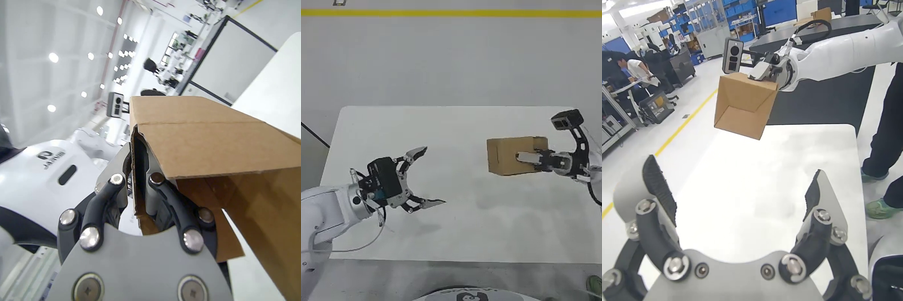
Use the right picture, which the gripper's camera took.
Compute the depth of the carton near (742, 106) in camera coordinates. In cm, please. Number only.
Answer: 23.4
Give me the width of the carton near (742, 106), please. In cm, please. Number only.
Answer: 8.4
